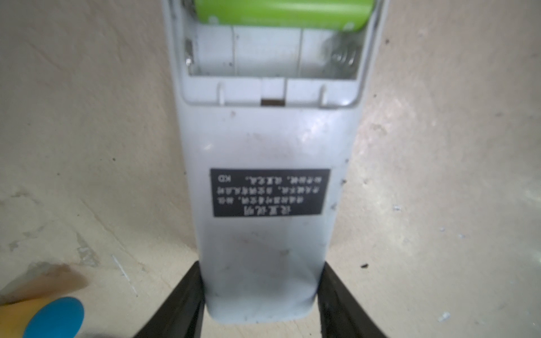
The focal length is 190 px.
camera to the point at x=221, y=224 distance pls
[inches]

2.6 inches

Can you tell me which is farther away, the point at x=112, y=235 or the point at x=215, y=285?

The point at x=112, y=235

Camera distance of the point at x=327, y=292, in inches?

3.0 inches

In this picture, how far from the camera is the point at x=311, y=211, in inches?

2.6 inches

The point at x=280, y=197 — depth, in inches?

2.4 inches

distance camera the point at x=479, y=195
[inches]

3.1 inches

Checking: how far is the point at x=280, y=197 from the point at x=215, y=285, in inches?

1.9 inches

